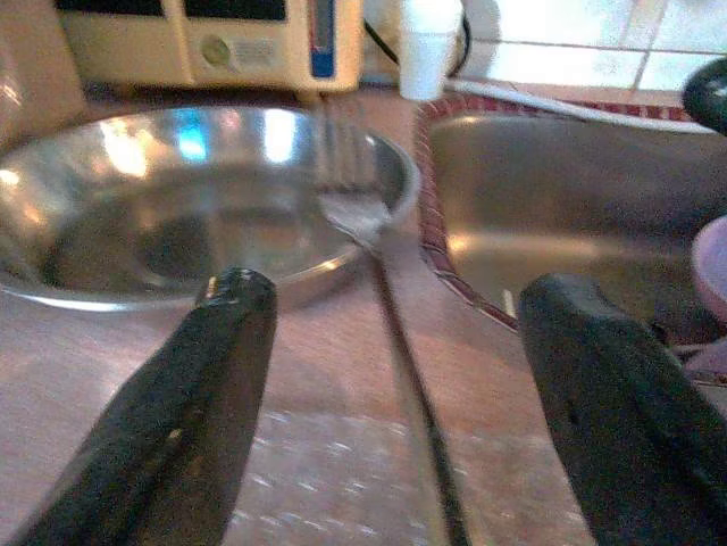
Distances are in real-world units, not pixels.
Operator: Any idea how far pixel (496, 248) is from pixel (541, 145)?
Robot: The segment joining pixel (496, 248) and pixel (541, 145) has a length of 10.3 cm.
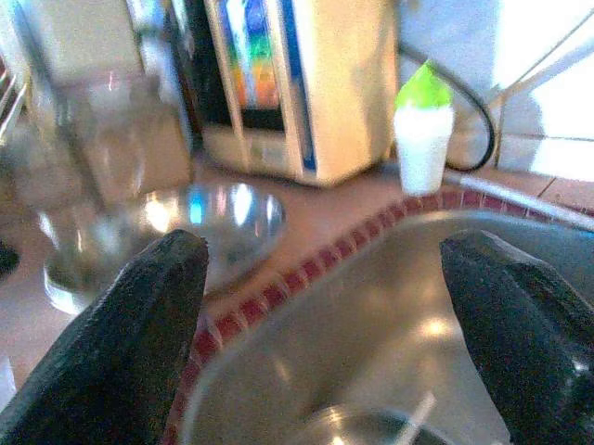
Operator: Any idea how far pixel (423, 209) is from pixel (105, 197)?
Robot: The segment joining pixel (423, 209) and pixel (105, 197) has a length of 33.3 cm.
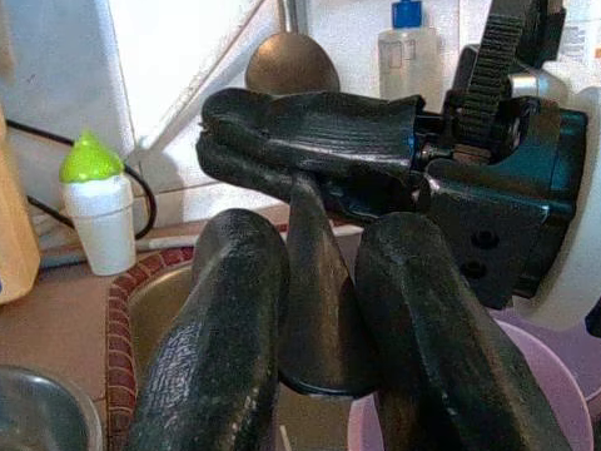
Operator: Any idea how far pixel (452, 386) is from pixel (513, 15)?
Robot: The segment joining pixel (452, 386) and pixel (513, 15) has a length of 10.7 cm.
